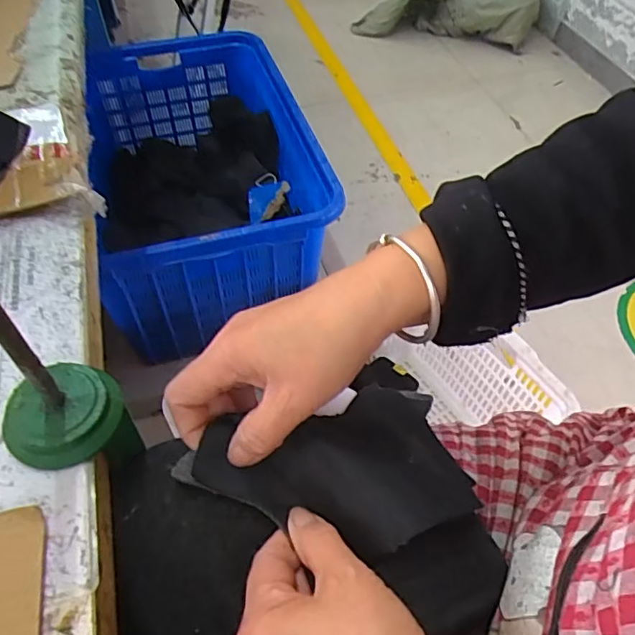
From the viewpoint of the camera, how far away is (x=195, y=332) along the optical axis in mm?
1173

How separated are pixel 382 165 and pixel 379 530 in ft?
5.050

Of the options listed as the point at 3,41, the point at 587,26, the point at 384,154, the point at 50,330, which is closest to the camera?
the point at 50,330

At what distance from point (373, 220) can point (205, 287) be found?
0.621m

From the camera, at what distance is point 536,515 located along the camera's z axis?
0.307 m

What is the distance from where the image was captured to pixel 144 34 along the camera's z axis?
2.335 meters

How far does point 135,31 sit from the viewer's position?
2.335 meters

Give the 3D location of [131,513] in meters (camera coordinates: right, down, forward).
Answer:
(-0.107, 0.113, 0.319)

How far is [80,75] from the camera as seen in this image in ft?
1.941

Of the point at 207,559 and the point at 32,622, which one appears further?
the point at 207,559

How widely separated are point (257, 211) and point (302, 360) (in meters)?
1.093

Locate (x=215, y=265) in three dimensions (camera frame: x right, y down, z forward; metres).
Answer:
(-0.187, -0.095, 1.007)

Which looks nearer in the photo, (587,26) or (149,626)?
(149,626)

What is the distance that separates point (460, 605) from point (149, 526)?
17.4 centimetres

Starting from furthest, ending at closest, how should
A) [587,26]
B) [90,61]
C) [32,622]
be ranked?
[587,26]
[90,61]
[32,622]

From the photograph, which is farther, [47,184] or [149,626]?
[47,184]

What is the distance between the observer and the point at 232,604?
0.998 ft

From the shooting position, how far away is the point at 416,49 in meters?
2.079

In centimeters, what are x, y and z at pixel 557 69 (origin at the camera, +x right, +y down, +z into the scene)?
(90.7, -94.0, 209.1)

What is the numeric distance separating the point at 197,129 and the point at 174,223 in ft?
1.023

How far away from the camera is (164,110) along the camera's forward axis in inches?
58.23

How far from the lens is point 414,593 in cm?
27.9

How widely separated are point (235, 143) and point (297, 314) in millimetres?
1234
